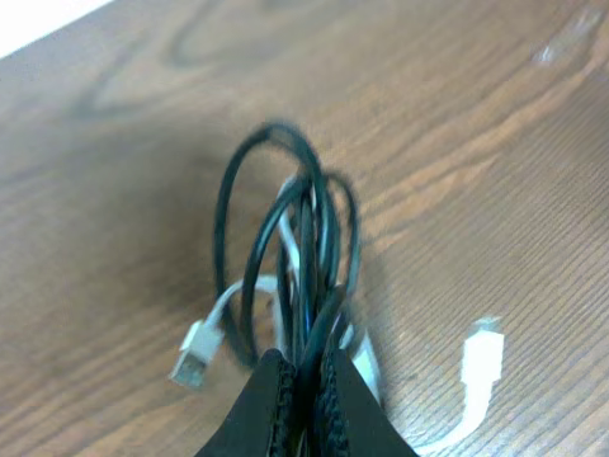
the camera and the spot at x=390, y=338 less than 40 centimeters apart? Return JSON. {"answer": true}
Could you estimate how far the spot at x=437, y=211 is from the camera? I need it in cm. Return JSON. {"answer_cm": 31.0}
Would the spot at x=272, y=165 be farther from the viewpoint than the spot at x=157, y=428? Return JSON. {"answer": true}
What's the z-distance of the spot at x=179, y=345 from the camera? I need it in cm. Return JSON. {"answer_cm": 27.6}
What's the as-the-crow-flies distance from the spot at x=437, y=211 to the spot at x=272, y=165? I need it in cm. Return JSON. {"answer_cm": 13.2}
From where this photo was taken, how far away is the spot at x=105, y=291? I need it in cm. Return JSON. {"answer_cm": 29.0}
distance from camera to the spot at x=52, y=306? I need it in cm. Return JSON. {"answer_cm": 28.6}
